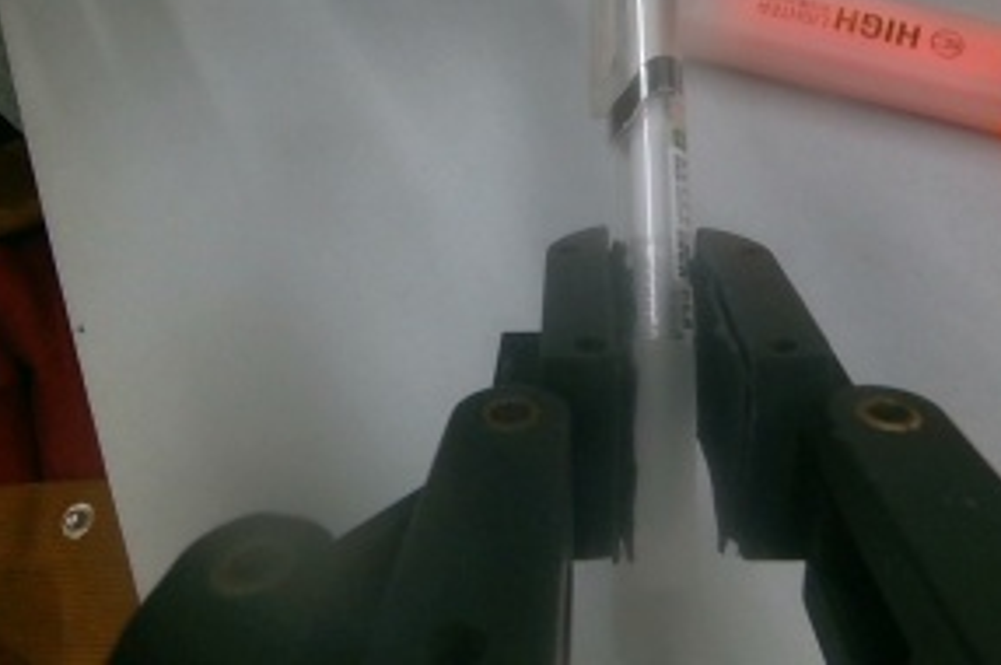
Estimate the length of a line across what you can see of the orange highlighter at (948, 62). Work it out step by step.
Physical size ~ 2.3 cm
Edge pixels: (936, 117), (959, 15)
Apparent size = sqrt((959 - 936)**2 + (117 - 15)**2) = 105 px
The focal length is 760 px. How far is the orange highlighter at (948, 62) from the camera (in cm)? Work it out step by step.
Distance from the camera = focal length * physical size / apparent size = 760 * 2.3 / 105 = 16.6 cm
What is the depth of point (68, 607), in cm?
23.8
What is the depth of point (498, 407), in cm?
7.1
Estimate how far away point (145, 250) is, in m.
0.188
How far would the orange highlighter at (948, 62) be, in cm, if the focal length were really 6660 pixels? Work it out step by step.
Distance from the camera = focal length * physical size / apparent size = 6660 * 2.3 / 105 = 145.9 cm
